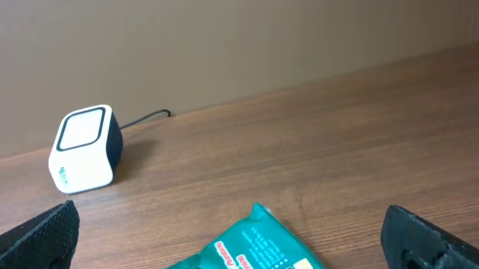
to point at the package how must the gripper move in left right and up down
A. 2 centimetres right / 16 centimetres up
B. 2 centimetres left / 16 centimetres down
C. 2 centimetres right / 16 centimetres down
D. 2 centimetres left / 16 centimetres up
C. 2 centimetres right / 16 centimetres down

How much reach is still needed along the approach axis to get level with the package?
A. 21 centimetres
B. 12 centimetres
B. 12 centimetres

